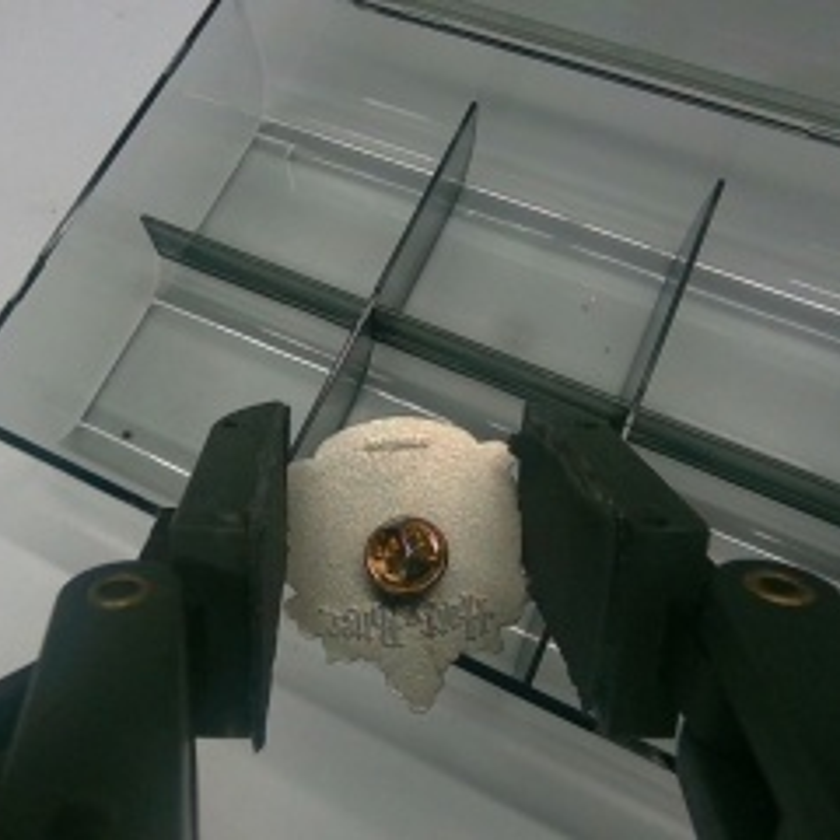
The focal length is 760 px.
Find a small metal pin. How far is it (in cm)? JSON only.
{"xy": [407, 544], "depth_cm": 9.7}
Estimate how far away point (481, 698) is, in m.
0.16
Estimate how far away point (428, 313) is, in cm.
18.8
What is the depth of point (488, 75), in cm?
21.1
